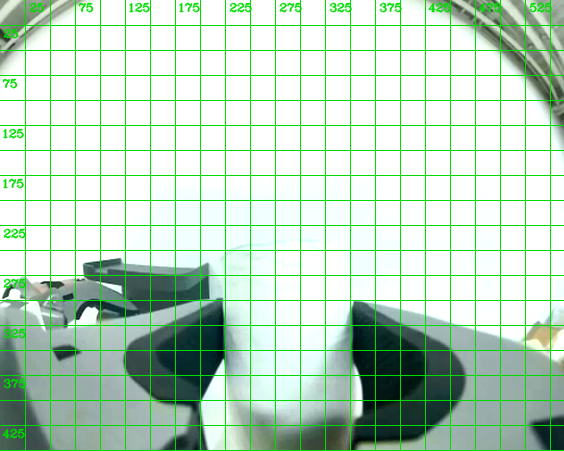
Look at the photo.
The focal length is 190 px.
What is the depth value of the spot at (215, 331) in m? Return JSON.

{"answer_m": 0.079}

